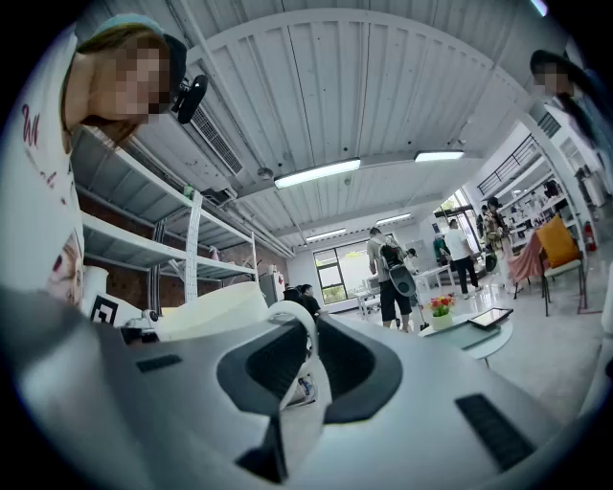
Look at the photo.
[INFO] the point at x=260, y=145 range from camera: 1.68 metres
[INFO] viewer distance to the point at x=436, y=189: 3.54 metres
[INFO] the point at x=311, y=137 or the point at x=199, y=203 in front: the point at x=199, y=203
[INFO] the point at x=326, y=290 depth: 5.08 metres
